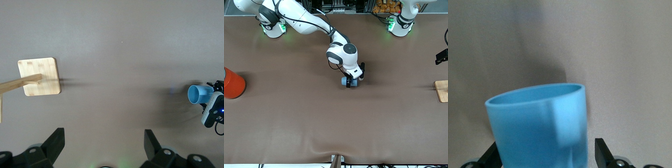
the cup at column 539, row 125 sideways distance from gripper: left by 0.4 cm
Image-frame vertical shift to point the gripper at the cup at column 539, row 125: up
